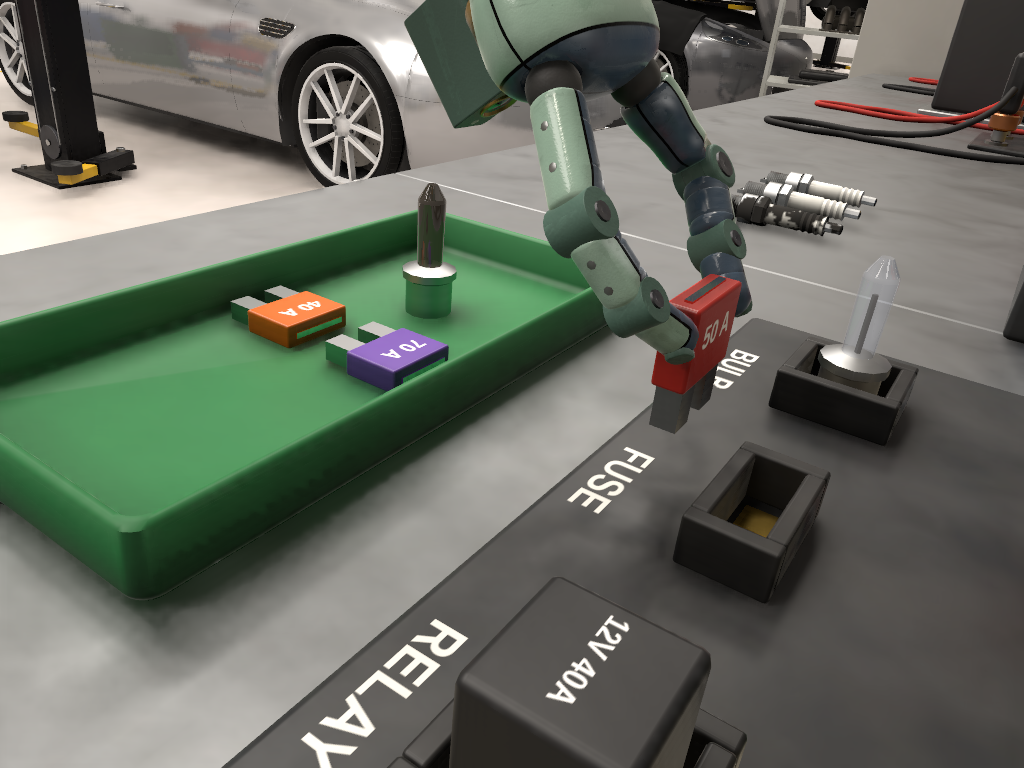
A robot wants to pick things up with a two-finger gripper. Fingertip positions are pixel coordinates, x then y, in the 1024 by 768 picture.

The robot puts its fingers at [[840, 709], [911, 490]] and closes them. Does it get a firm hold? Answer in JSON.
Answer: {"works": false, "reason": "misses"}

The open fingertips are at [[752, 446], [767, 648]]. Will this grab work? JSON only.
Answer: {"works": true}

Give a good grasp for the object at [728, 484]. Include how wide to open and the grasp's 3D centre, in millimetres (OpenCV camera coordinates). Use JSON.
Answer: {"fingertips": [[666, 490], [847, 569]], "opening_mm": 46, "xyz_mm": [59, 35, 193]}

